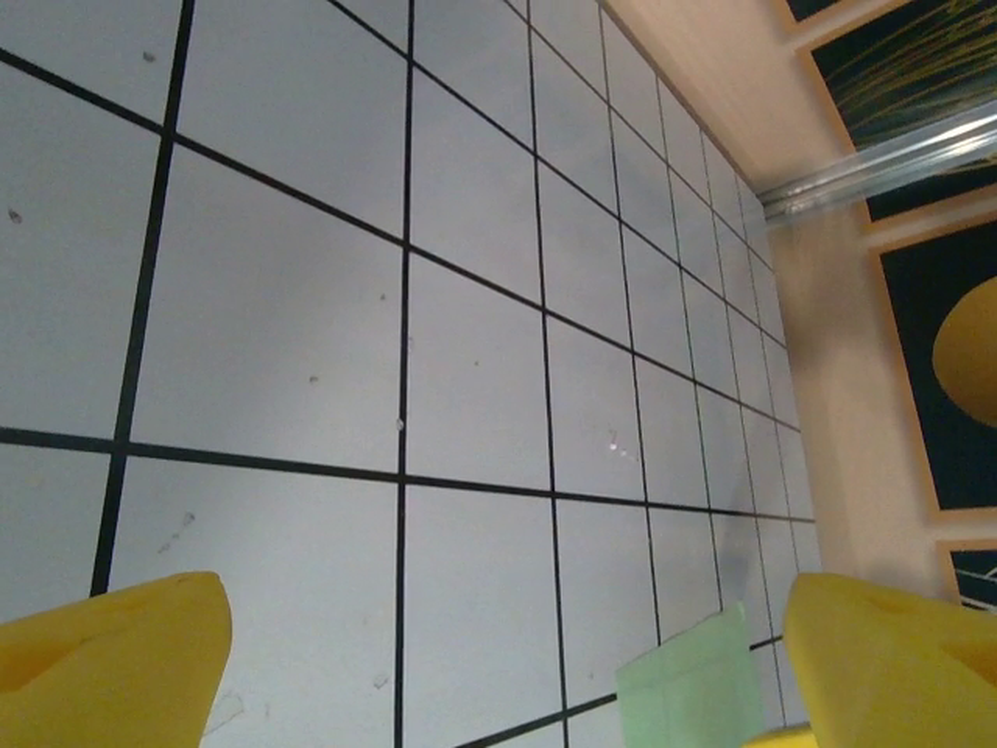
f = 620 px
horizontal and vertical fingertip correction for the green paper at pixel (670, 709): Right: 98 millimetres; down: 253 millimetres
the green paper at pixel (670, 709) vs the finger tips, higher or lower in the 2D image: Lower
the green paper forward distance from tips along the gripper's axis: 160 millimetres
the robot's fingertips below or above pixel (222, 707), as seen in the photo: Above
